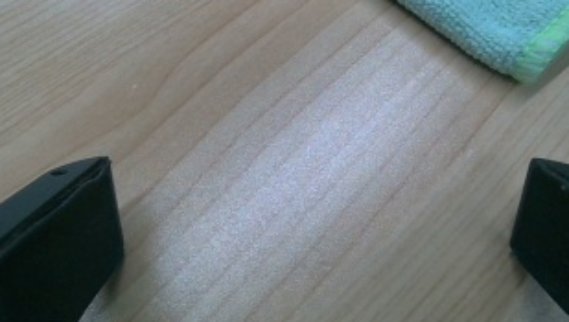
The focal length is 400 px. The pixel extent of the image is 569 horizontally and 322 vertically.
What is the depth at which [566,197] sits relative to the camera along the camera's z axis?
0.070 m

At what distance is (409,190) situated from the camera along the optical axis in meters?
0.102

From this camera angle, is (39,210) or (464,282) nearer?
(39,210)

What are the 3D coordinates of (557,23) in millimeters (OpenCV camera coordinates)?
(76, -38, 111)

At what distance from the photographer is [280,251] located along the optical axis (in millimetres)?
95

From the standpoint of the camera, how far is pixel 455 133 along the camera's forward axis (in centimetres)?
10.9

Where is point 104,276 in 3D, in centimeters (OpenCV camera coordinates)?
(-3.5, 2.3, 7.8)

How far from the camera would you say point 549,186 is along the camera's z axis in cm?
7.4

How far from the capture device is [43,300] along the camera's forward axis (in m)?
0.061

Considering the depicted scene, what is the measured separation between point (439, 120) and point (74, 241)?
0.305 ft

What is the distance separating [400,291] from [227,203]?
0.153 feet

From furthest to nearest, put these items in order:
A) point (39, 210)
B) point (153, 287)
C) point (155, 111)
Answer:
point (155, 111) > point (153, 287) > point (39, 210)

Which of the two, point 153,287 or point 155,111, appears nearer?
point 153,287

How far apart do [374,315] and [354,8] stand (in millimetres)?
92

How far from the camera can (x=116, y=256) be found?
0.089 meters

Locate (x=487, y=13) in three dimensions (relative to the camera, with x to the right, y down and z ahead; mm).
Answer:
(59, -43, 117)

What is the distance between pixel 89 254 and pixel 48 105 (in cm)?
5.9

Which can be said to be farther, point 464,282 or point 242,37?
point 242,37

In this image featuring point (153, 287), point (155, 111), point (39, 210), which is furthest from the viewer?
point (155, 111)

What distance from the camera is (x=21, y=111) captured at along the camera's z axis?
0.366ft

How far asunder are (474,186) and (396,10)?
62mm

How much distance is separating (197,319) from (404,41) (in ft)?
0.319

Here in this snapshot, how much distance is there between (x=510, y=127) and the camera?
110 mm
